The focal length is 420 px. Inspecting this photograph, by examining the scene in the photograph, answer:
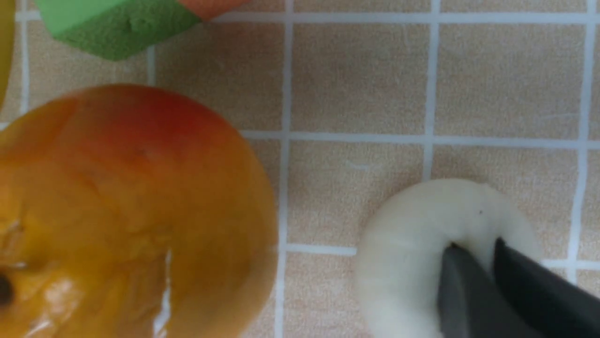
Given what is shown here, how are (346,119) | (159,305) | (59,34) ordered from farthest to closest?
(346,119) → (59,34) → (159,305)

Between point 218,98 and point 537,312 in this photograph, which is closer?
point 537,312

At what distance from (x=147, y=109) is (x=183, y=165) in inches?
0.77

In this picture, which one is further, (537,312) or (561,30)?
(561,30)

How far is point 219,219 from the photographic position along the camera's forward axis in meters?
0.101

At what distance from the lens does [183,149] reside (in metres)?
0.100

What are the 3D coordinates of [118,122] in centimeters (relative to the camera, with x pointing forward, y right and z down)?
(9.7, -4.1, -1.1)

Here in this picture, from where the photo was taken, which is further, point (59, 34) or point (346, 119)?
point (346, 119)

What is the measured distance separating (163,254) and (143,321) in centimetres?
1.3

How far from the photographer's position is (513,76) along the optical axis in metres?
0.147

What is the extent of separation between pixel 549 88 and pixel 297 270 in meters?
0.109

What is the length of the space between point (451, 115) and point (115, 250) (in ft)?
0.387

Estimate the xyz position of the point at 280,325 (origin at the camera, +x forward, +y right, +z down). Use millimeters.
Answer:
(160, -8, 57)

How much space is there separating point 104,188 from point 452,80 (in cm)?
11.9

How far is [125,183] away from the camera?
0.280 ft

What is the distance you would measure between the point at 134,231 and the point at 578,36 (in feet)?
0.498

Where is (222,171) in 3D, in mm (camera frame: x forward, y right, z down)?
(107, -20, 0)

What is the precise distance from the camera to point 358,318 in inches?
6.15

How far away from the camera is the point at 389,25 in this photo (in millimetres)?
152

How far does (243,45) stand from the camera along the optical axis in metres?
0.158

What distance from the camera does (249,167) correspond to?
11.9 cm

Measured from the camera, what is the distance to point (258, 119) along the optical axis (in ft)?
0.519

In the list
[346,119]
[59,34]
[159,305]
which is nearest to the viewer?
[159,305]
